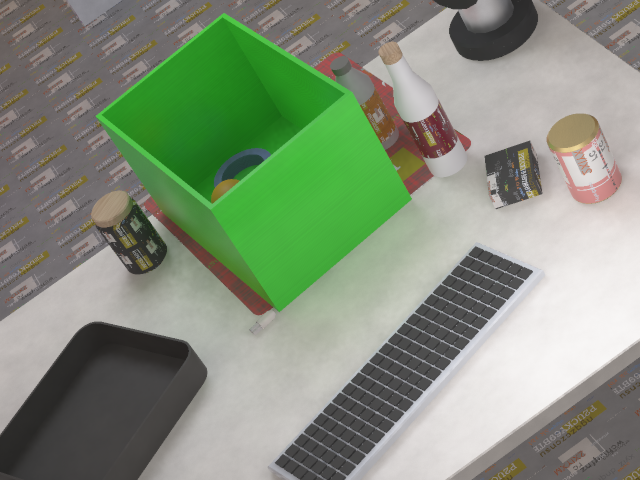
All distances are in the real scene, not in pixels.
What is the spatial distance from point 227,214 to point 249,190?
4.5 centimetres

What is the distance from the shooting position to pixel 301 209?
245.1 centimetres

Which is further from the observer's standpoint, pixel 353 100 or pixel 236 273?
pixel 236 273

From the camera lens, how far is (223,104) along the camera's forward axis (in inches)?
108.82

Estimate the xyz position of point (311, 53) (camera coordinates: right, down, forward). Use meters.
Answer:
(-0.020, -0.441, 4.090)

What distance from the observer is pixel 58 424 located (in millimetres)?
2543

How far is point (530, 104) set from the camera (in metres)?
2.589

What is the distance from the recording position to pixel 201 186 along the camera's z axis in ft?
9.167

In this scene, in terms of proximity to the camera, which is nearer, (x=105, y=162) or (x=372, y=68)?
(x=372, y=68)

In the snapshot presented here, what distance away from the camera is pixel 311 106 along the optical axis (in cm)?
262.8

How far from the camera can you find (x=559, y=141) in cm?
233.1

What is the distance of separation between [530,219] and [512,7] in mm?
444

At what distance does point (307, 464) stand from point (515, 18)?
2.750 feet

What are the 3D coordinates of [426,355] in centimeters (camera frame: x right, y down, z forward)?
(14.1, 15.3, 229.6)

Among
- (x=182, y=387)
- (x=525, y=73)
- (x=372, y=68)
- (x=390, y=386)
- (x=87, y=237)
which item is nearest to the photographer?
(x=390, y=386)

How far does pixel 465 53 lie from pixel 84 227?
4.989ft

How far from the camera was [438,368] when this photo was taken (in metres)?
2.274
